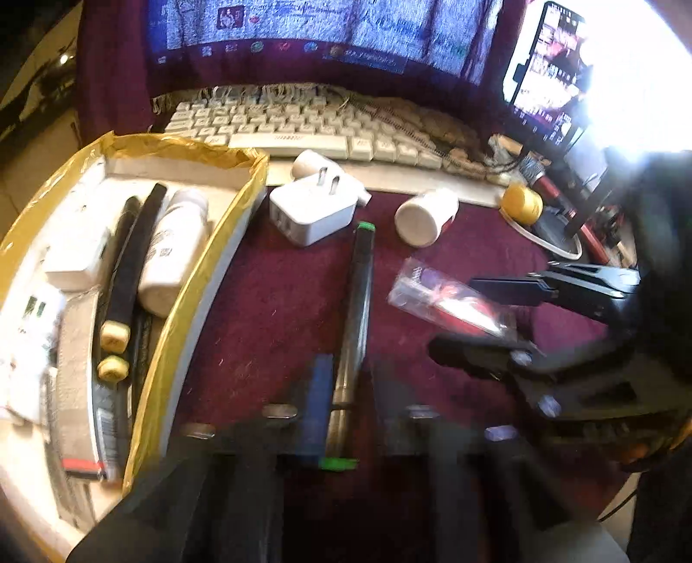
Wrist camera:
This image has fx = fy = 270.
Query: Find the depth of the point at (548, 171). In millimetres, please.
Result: About 305 mm
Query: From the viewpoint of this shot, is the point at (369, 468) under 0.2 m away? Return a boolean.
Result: True
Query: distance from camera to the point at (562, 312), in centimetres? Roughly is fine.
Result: About 19 cm
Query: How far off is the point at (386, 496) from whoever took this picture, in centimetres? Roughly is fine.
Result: About 10 cm
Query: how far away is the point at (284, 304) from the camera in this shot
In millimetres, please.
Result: About 146 mm
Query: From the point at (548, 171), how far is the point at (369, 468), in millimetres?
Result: About 468 mm
